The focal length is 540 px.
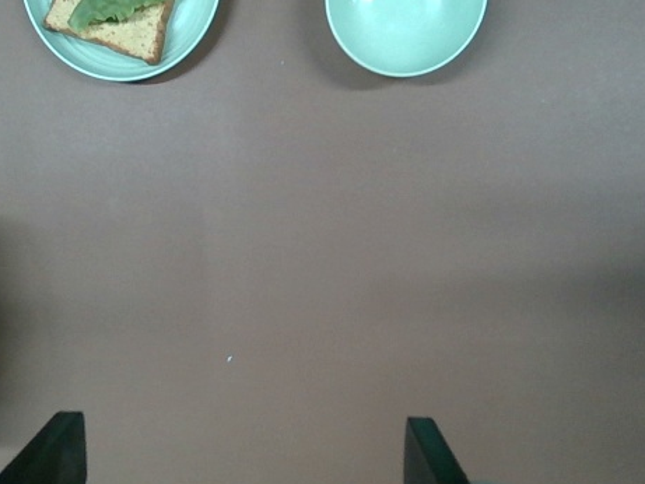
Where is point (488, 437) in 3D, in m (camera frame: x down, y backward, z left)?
(0.205, -0.583, -0.174)

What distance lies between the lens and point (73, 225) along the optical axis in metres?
0.556

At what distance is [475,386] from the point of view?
1.885 feet

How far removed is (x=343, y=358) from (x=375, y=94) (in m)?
0.270

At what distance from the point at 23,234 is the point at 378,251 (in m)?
0.379

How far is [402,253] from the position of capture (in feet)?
1.815

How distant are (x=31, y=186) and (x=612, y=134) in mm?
582

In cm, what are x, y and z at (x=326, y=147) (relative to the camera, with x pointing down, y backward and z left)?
(-9.3, -53.7, -0.3)

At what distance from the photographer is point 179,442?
1.949ft

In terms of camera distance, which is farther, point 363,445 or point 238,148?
point 363,445

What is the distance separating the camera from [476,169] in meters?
0.539

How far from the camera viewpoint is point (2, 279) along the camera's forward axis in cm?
56.8

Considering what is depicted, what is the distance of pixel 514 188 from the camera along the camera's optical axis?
541 millimetres

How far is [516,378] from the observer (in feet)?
1.876

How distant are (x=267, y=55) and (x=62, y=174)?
0.247 metres

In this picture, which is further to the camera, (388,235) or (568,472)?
(568,472)

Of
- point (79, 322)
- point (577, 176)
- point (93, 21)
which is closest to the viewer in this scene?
point (93, 21)

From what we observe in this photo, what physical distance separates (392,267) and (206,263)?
191 millimetres

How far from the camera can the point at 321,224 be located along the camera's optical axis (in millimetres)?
550

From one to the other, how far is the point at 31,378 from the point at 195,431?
0.641ft

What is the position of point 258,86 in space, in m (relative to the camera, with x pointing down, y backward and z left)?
(-0.153, -0.529, 0.064)

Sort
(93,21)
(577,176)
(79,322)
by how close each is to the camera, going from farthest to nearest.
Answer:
(79,322), (577,176), (93,21)
